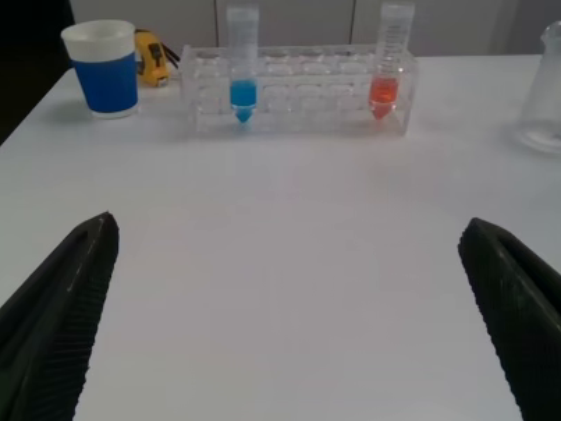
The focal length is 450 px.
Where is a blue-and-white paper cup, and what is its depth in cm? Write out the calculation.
Position in the image: (98, 39)
Edge pixels: (76, 70), (135, 67)
Apparent size = sqrt((135 - 76)^2 + (70 - 67)^2) = 59 px
Actual size: about 6.4 cm
Distance from the camera = focal length * actual size / apparent size = 450 * 6.4 / 59 = 48.8 cm
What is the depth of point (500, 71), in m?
0.60
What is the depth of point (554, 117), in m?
0.43
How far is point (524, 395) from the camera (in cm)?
8.5
